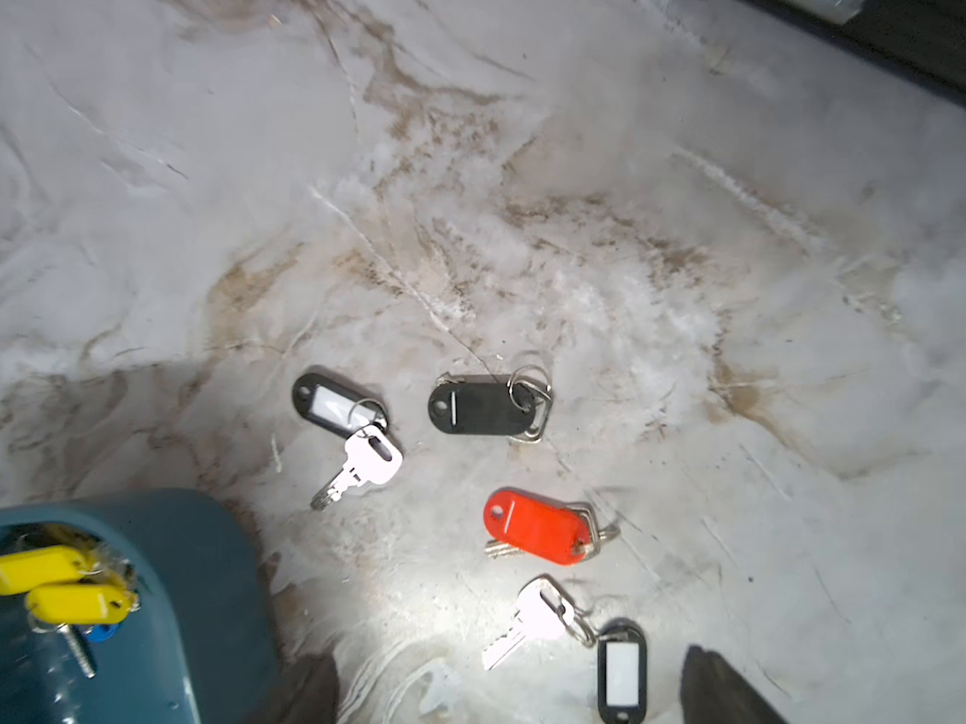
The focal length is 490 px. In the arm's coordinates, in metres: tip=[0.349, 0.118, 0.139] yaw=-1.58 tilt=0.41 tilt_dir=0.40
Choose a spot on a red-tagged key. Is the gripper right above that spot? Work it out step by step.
Red-tagged key: at (529, 524)
Where the gripper would land: (562, 493)
Gap right in the image ≈ -0.014 m
Gap up in the image ≈ -0.013 m
Image right, in the arm's axes = (cos(yaw), sin(yaw)) = (cos(-1.58), sin(-1.58)) = (-0.009, -1.000)
Image up, in the arm's axes = (-sin(yaw), cos(yaw)) = (1.000, -0.009)
Move = gap right × image right + gap up × image up = -0.014 × (-0.009, -1.000) + (-0.013) × (1.000, -0.009) = (-0.013, 0.014) m
Goal = tip + move = (0.349, 0.118) + (-0.013, 0.014) = (0.336, 0.132) m
Length of the move = √((-0.013)² + 0.014²) = 0.019 m
Lined up (within 0.02 m)? 0.019 < 0.02, so yes
